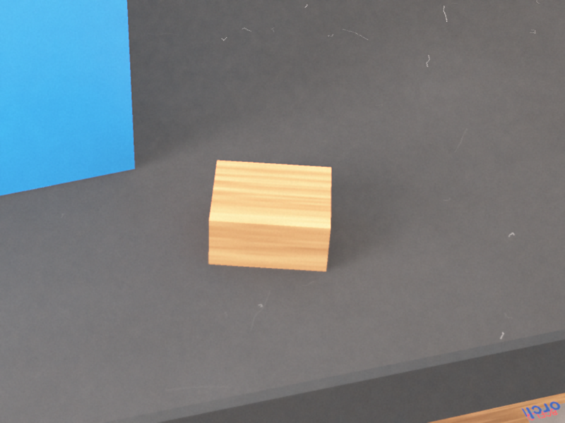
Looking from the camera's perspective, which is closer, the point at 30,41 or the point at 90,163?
the point at 30,41

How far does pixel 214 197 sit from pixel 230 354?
50 millimetres

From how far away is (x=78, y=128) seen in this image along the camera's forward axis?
35.4cm

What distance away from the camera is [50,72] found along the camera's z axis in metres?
0.34

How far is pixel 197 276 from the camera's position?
33.7 centimetres

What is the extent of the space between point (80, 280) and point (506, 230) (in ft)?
0.43

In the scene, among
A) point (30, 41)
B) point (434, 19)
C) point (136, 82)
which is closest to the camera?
point (30, 41)

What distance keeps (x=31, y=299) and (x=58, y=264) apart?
1.6 centimetres

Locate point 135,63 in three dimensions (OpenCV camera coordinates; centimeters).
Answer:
(-5.4, -5.5, 42.0)

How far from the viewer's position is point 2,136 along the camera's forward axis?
34.6cm

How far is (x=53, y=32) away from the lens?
0.33m

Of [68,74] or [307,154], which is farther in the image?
[307,154]

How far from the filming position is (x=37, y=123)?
1.140ft

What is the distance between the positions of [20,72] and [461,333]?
0.15 meters

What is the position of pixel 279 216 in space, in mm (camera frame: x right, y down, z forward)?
(-1, 2, 333)

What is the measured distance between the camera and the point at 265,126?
394 millimetres

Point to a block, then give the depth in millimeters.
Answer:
(270, 216), 333 millimeters

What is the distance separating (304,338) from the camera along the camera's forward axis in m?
0.32
